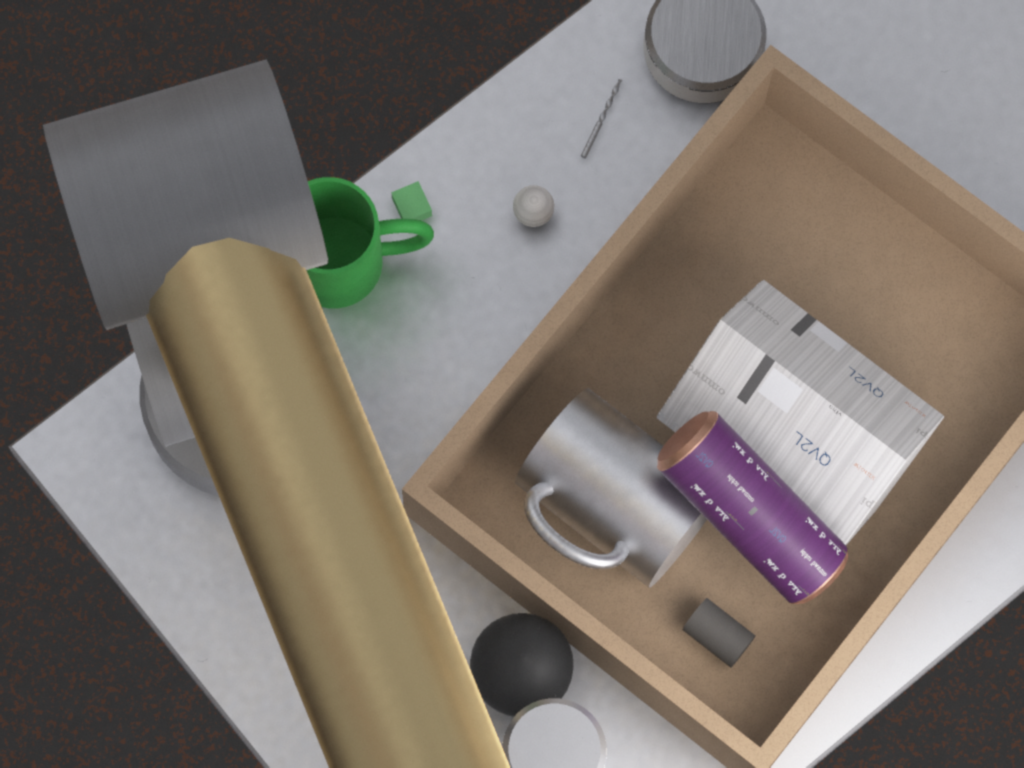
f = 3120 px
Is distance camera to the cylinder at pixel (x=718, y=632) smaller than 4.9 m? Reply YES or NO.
YES
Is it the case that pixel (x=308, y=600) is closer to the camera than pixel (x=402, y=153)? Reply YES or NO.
YES
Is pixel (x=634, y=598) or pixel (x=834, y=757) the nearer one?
pixel (x=634, y=598)
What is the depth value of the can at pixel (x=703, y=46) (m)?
2.17 m
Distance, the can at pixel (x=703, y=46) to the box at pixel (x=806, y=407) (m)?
0.29 m
